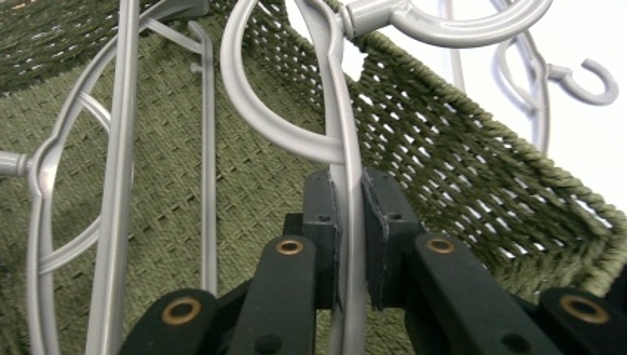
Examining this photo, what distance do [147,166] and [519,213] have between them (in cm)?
25.5

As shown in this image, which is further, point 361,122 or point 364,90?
point 361,122

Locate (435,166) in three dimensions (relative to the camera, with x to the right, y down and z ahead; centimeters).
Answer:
(7.5, -0.7, 19.8)

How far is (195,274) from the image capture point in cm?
21.9

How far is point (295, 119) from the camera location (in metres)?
0.279

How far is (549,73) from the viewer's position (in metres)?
0.329

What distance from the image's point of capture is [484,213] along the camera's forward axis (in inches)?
7.31

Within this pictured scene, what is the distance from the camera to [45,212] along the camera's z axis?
7.07 inches

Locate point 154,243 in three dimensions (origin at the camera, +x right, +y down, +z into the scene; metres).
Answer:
(-0.113, 0.047, 0.227)

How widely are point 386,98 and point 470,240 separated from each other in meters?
0.109

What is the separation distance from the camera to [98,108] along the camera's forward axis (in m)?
0.219

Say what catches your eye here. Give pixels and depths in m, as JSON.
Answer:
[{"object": "basket wall", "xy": [457, 161], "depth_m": 0.178}]

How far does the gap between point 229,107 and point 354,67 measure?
0.128 m

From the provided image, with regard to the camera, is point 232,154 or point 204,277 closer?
point 204,277

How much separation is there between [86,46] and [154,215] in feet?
0.581

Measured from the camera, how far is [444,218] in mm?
221

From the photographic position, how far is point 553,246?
160mm

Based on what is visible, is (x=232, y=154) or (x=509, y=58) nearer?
(x=232, y=154)
